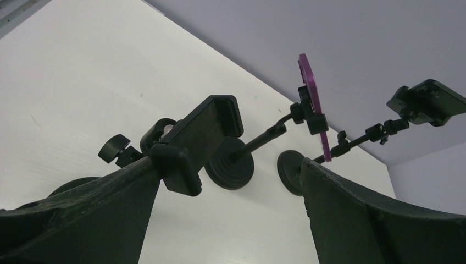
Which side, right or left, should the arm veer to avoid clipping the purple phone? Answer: left
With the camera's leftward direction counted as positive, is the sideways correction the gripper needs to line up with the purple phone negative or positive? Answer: negative
